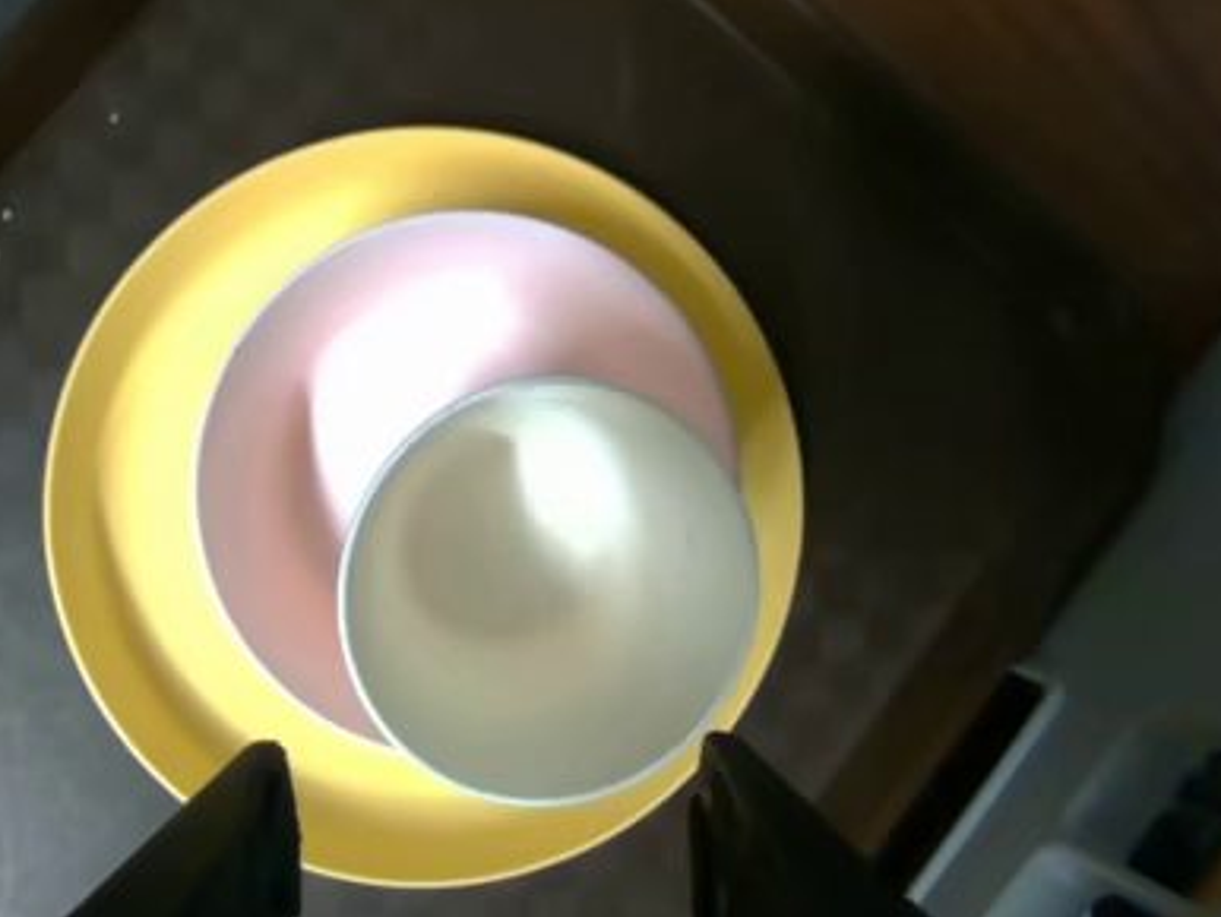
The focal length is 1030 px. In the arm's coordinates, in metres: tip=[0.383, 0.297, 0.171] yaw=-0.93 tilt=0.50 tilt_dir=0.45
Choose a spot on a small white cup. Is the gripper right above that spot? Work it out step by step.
Small white cup: at (548, 583)
Spot straight below the gripper: (406, 624)
Gap right in the image ≈ 0.034 m
Gap up in the image ≈ 0.012 m
Image right, in the arm's axes = (cos(yaw), sin(yaw)) = (cos(-0.93), sin(-0.93)) = (0.598, -0.802)
Image up, in the arm's axes = (-sin(yaw), cos(yaw)) = (0.802, 0.598)
Move = gap right × image right + gap up × image up = 0.034 × (0.598, -0.802) + 0.012 × (0.802, 0.598) = (0.030, -0.020) m
New position = tip + move = (0.383, 0.297) + (0.030, -0.020) = (0.413, 0.277) m
Length of the move = √(0.030² + (-0.020)²) = 0.036 m
Lined up (within 0.02 m)? 0.036 ≥ 0.02, so no
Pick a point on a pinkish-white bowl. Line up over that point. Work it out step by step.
Pinkish-white bowl: at (359, 390)
Spot straight below the gripper: (406, 624)
Gap right in the image ≈ -0.014 m
Gap up in the image ≈ 0.060 m
Image right, in the arm's axes = (cos(yaw), sin(yaw)) = (cos(-0.93), sin(-0.93)) = (0.598, -0.802)
Image up, in the arm's axes = (-sin(yaw), cos(yaw)) = (0.802, 0.598)
Move = gap right × image right + gap up × image up = -0.014 × (0.598, -0.802) + 0.060 × (0.802, 0.598) = (0.040, 0.047) m
New position = tip + move = (0.383, 0.297) + (0.040, 0.047) = (0.423, 0.344) m
Length of the move = √(0.040² + 0.047²) = 0.062 m
Already lined up (within 0.02 m)? 0.062 ≥ 0.02, so no
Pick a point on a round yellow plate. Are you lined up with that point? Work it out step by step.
Round yellow plate: at (134, 615)
Spot straight below the gripper: (406, 624)
Gap right in the image ≈ -0.069 m
Gap up in the image ≈ 0.003 m
Image right, in the arm's axes = (cos(yaw), sin(yaw)) = (cos(-0.93), sin(-0.93)) = (0.598, -0.802)
Image up, in the arm's axes = (-sin(yaw), cos(yaw)) = (0.802, 0.598)
Move = gap right × image right + gap up × image up = -0.069 × (0.598, -0.802) + 0.003 × (0.802, 0.598) = (-0.039, 0.057) m
New position = tip + move = (0.383, 0.297) + (-0.039, 0.057) = (0.344, 0.354) m
Length of the move = √((-0.039)² + 0.057²) = 0.069 m
Lined up (within 0.02 m)? 0.069 ≥ 0.02, so no
